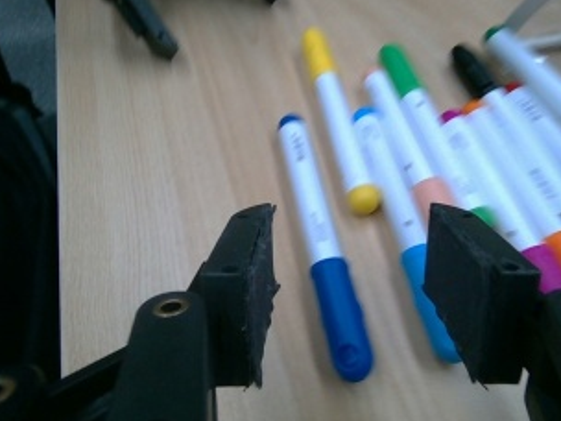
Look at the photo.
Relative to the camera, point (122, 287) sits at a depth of 182 millimetres.
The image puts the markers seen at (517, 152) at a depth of 195 millimetres.
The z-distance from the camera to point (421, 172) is 189 millimetres.
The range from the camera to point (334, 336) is 151 millimetres.
